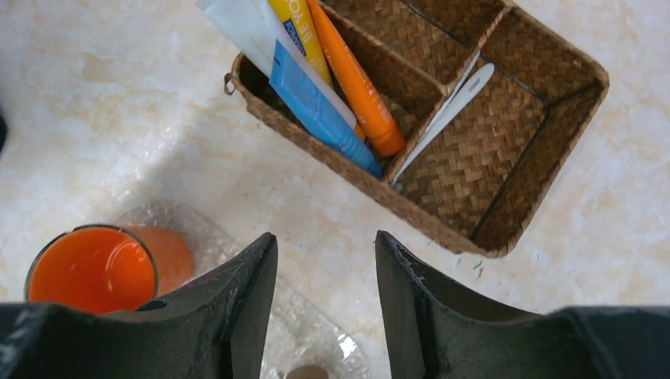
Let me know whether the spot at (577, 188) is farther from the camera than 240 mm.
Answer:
yep
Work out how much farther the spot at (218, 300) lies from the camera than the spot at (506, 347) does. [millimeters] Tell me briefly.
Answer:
Around 31 mm deeper.
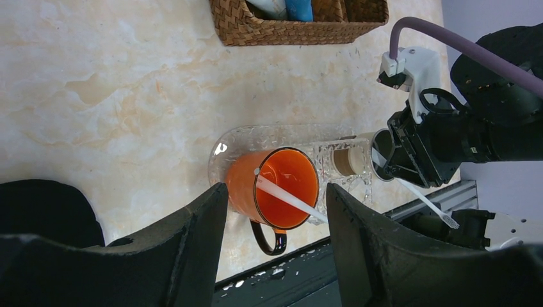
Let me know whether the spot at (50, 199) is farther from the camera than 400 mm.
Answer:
nope
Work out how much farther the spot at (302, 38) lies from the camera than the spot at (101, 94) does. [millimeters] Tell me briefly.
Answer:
Around 113 mm deeper.
